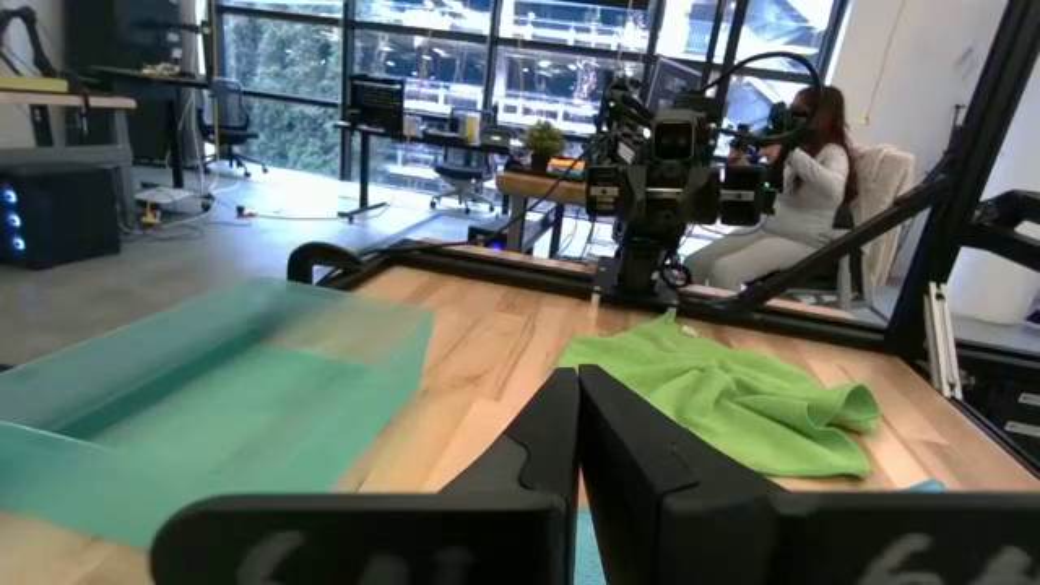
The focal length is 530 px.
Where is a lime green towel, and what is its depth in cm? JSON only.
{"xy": [753, 405], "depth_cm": 45.7}
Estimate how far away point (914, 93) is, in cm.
315.1
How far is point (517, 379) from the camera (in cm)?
48.3
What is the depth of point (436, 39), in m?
3.590
